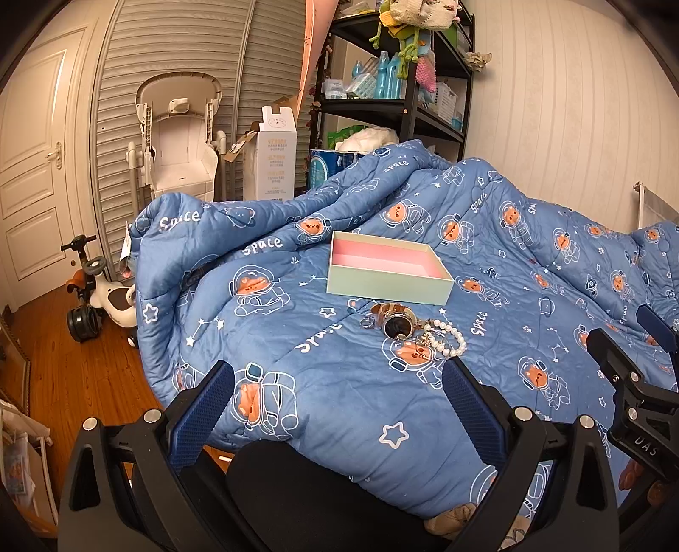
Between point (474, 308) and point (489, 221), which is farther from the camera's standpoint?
point (489, 221)

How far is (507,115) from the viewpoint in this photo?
1029 mm

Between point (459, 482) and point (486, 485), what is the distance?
2.8 centimetres

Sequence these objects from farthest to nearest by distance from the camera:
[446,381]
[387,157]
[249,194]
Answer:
[249,194] > [387,157] > [446,381]

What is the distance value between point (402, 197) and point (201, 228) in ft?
1.607

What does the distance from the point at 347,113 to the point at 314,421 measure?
1.207m

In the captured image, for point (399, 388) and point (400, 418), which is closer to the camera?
point (400, 418)

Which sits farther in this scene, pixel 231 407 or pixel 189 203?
pixel 189 203

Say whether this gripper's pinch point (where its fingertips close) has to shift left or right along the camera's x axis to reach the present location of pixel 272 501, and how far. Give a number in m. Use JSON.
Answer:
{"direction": "left", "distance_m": 0.059}

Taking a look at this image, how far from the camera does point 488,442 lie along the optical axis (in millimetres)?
63

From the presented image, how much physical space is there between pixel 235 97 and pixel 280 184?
1069 millimetres

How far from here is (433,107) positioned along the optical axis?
2.836 feet

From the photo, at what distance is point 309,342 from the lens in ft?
0.957

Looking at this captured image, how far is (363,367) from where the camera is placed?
0.271 metres

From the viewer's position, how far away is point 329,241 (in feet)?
1.797

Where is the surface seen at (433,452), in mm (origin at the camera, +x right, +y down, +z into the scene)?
(84, 148, 186)

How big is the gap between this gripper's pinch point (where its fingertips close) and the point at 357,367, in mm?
150

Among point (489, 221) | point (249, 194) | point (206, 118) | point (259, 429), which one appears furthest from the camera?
point (206, 118)

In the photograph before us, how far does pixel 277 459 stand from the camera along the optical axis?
0.215 m

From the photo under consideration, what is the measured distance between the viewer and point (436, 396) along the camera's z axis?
0.240 m

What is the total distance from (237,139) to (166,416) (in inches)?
67.30

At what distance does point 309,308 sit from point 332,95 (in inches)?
40.34

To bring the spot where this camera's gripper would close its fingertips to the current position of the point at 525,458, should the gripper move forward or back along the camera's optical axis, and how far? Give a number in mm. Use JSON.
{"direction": "back", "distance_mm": 88}

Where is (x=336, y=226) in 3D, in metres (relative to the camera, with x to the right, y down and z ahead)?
(-0.006, -0.124, 0.532)

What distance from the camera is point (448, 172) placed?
56.4 cm

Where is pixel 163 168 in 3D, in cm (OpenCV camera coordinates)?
(-90.2, -60.5, 101.4)

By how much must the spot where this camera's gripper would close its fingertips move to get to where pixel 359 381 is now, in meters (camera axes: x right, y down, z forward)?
(0.021, 0.062, 0.122)
